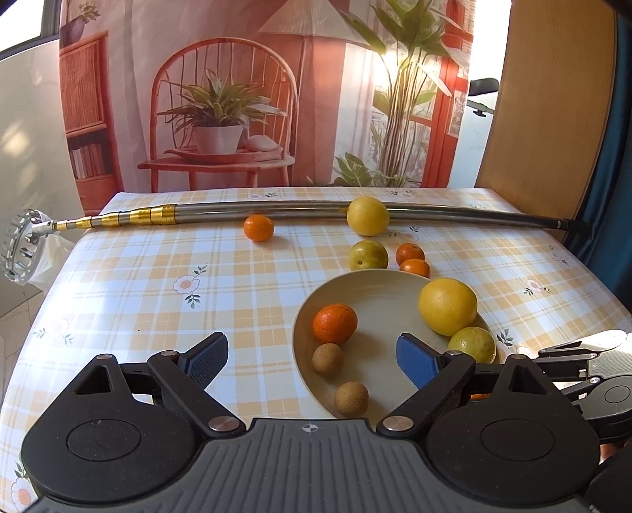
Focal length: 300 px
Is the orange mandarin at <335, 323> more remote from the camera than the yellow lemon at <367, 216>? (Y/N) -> N
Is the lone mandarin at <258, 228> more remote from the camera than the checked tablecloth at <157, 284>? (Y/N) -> Y
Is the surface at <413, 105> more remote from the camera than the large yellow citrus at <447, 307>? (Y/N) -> Y
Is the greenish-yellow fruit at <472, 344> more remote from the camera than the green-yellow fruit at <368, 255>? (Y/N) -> N
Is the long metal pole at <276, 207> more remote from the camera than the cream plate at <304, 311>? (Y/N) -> Y
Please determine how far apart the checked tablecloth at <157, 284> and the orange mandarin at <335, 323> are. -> approx 20.9 cm
